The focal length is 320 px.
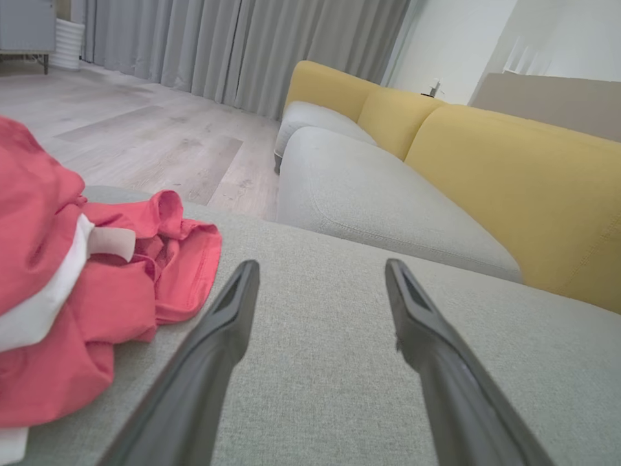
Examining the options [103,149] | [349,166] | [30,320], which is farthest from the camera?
[103,149]

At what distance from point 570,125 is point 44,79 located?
9.970ft

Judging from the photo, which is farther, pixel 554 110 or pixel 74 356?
pixel 554 110

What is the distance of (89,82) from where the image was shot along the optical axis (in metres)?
2.490

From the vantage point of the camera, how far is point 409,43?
9.721 ft

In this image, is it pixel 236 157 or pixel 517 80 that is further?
pixel 236 157

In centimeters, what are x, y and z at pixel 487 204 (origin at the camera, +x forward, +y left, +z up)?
(98.2, -56.3, 9.0)

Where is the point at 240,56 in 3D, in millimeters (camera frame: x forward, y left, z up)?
(3336, 724, 1826)

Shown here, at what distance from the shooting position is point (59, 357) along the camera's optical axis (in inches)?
5.99

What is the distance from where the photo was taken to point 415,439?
203 millimetres

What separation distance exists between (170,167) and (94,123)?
61.3cm

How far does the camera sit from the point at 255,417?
0.189 meters

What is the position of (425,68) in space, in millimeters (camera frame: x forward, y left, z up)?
(2473, -907, 1294)

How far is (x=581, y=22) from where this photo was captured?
1430mm

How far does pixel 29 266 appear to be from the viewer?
147 millimetres

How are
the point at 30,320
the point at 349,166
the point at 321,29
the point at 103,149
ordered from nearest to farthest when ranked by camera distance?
the point at 30,320 → the point at 349,166 → the point at 103,149 → the point at 321,29

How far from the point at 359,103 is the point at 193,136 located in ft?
4.773

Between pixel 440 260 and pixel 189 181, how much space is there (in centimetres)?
114.0

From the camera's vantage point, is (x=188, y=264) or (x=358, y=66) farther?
(x=358, y=66)

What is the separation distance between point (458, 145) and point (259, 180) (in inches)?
38.70

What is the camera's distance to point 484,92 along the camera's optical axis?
1.688 metres

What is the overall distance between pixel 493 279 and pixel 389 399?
370 millimetres

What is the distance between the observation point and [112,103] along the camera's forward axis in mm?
2160
